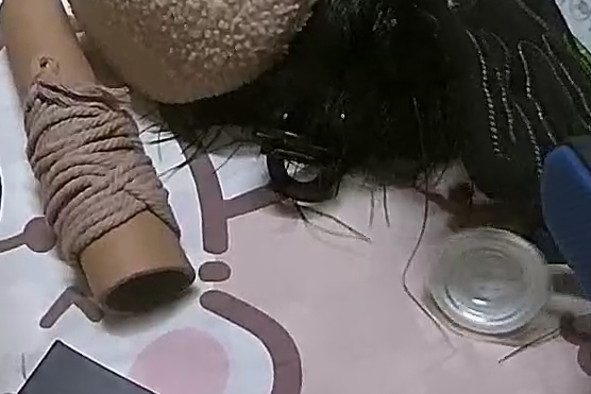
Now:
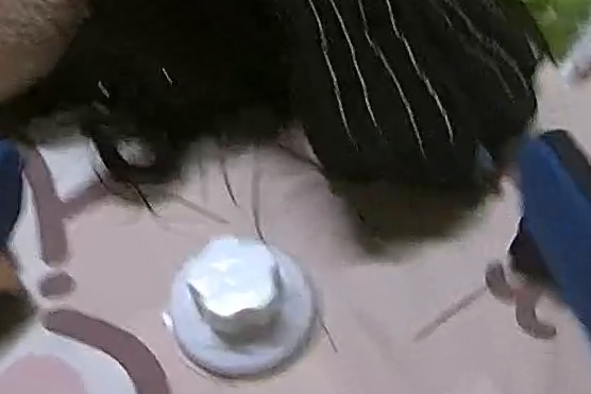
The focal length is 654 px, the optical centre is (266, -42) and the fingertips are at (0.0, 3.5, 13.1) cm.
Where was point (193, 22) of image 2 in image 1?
[367, 70]
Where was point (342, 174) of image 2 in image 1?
[465, 219]
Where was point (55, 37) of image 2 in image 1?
[256, 65]
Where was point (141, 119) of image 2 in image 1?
[321, 145]
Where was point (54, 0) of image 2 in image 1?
[265, 34]
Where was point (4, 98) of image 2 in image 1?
[185, 103]
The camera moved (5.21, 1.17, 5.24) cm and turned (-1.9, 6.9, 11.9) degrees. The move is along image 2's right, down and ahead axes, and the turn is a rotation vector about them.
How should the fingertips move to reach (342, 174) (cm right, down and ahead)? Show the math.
Match in image 1: (465, 219)
Lens distortion: too large to triangulate
Estimated depth ≈ 19.7 cm
Right of the camera ≈ 2.4 cm
Down from the camera ≈ 6.8 cm
Offset = (right, down, depth) - fingertips = (2.4, 6.8, 19.7) - (0.0, 3.5, 13.1) = (2.4, 3.3, 6.6) cm
Between the fingers? no
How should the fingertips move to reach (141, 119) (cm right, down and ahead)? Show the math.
Match in image 1: (321, 145)
Lens distortion: small
Corrected for the turn = (321, 145) rotated by (1.9, -6.9, -11.9) degrees = (277, 114)
Disparity in x = 277 - 141 = 136 px
Pixels from centre = 277 - 266 = 11 px
Depth = (focal length × move right - pixels from centre × move ahead) / disparity = (654 × 5.21 - 11 × 5.24) / 136 = (3407.34 - 57.64) / 136 = 3349.7 / 136 = 24.6 cm
Right of the camera ≈ -4.8 cm
Down from the camera ≈ 6.3 cm
Offset = (right, down, depth) - fingertips = (-4.8, 6.3, 24.6) - (0.0, 3.5, 13.1) = (-4.8, 2.8, 11.5) cm
Between the fingers? no
